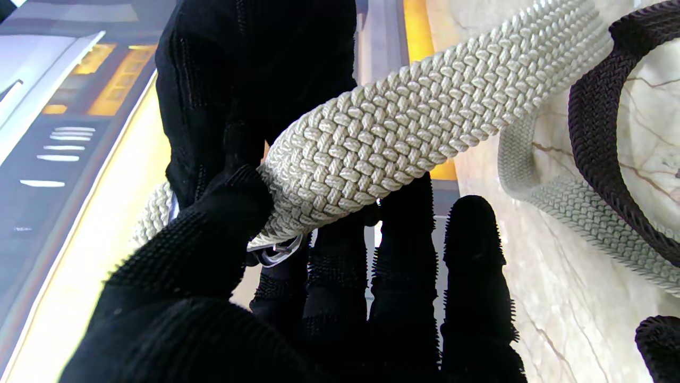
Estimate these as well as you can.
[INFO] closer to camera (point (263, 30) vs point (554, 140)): point (263, 30)
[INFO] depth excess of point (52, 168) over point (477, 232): 409 mm
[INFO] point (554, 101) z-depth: 258 mm
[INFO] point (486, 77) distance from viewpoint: 88 mm
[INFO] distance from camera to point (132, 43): 700 mm
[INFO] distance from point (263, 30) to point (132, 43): 807 mm
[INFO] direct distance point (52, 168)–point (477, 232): 697 mm
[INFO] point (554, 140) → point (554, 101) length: 34 mm
